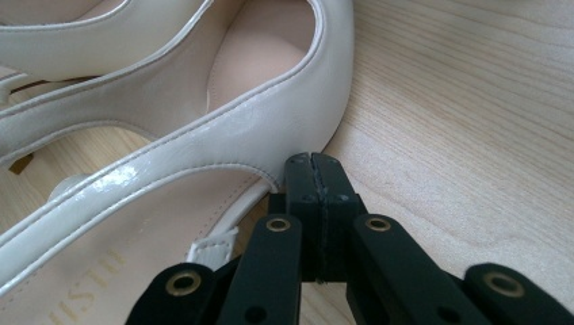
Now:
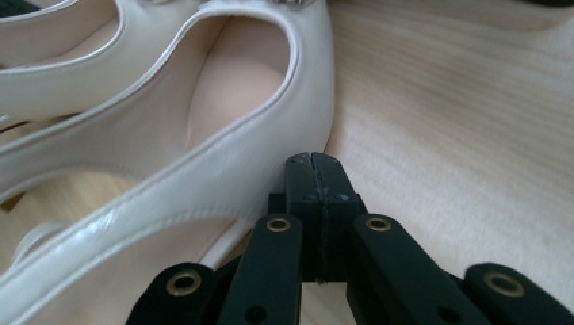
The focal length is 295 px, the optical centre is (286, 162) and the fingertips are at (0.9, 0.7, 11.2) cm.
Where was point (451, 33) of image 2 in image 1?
[442, 1]
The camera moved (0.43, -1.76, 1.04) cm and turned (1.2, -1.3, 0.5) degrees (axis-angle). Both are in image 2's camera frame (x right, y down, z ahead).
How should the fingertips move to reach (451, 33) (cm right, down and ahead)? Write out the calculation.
In image 1: (442, 1)
Lens distortion: small
Corrected for the turn = (442, 1) rotated by (-1.2, 1.3, -0.5) degrees = (447, 6)
Shift in y = 6 − 33 = -27 px
Pixels from centre = 6 − 162 = -156 px
Depth = (focal length × move down − pixels from centre × move ahead) / shift = (295 × (-1.76) − (-156) × 1.04) / (-27) = (-519.2 − (-162.24)) / (-27) = -356.96 / (-27) = 13.2 cm
Right of the camera = (x − centre x) × depth / focal length = (451 − 286) × 13.2 / 295 = 7.4 cm
Down from the camera = (y − centre y) × depth / focal length = (33 − 162) × 13.2 / 295 = -5.8 cm
Offset = (right, down, depth) − fingertips = (7.4, -5.8, 13.2) − (0.9, 0.7, 11.2) = (6.5, -6.5, 2.0) cm
Between the fingers? no
